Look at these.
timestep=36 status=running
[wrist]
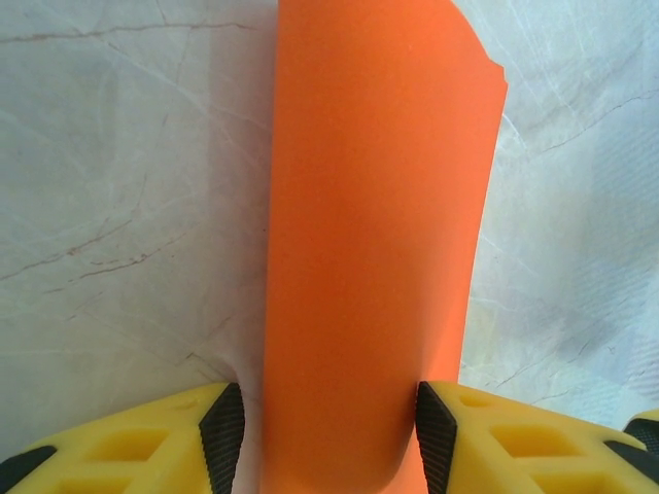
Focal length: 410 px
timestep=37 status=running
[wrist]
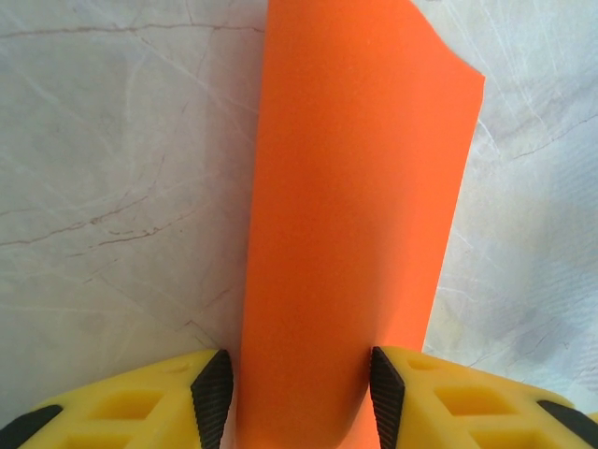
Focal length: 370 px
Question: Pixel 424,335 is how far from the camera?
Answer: 138 mm.

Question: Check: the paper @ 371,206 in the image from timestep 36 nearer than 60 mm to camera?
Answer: No.

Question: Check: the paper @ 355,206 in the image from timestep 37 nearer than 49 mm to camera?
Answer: No.

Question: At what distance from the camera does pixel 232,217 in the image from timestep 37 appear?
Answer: 83 mm.

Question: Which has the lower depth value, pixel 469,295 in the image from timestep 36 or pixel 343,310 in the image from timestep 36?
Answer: Pixel 343,310 in the image from timestep 36.

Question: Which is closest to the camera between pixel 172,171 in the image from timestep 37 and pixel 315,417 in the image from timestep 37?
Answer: Pixel 172,171 in the image from timestep 37.

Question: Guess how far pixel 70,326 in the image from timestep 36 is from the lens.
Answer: 69 mm.

